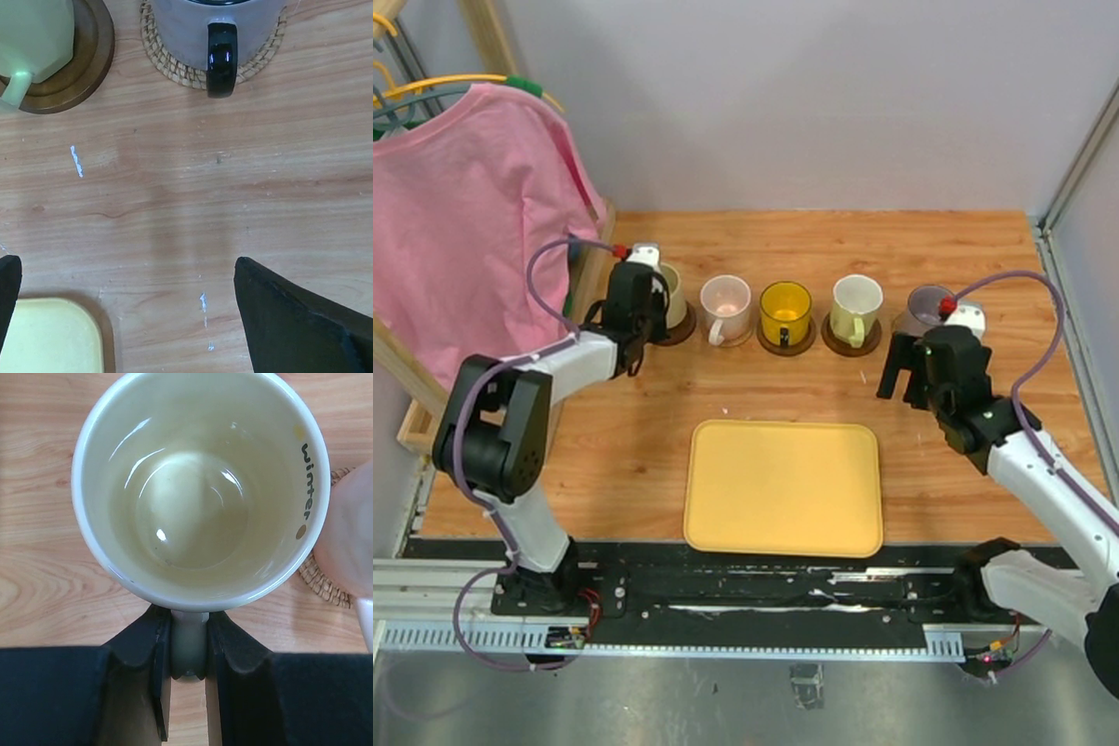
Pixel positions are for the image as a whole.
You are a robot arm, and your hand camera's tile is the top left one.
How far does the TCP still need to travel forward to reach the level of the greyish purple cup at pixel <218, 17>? roughly 12 cm
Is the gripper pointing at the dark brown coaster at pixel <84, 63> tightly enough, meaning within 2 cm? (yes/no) no
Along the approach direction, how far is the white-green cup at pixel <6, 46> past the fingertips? roughly 13 cm
